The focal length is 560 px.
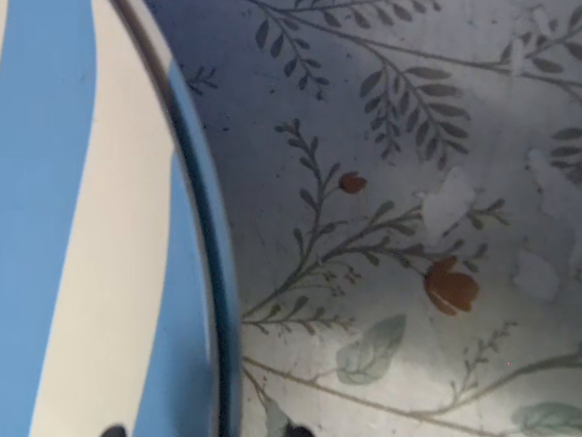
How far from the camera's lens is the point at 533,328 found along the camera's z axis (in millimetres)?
142

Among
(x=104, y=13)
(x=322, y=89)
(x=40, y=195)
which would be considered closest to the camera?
(x=104, y=13)

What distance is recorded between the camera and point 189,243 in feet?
0.348

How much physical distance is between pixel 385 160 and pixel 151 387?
7.5cm

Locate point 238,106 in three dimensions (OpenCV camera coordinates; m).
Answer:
(-0.016, -0.030, 0.155)

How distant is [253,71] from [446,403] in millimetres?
92

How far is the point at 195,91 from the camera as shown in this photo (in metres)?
0.158

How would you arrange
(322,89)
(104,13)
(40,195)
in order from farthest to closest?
(322,89) > (40,195) > (104,13)

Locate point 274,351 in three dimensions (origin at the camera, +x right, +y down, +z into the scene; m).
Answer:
(-0.006, 0.034, 0.164)

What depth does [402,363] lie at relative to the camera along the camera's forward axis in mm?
153

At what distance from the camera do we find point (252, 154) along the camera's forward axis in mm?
156

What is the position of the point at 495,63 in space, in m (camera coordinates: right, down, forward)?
(0.046, -0.034, 0.134)

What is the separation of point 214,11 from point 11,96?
0.196 feet

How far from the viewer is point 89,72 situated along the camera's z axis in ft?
0.369

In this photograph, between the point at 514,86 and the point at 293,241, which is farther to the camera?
the point at 293,241

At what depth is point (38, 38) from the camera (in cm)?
11.7

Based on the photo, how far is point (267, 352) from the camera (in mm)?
165

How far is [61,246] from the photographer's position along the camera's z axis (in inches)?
4.96

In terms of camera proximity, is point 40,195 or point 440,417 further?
point 440,417

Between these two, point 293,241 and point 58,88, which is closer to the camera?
point 58,88

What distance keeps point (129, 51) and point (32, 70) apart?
0.103 ft
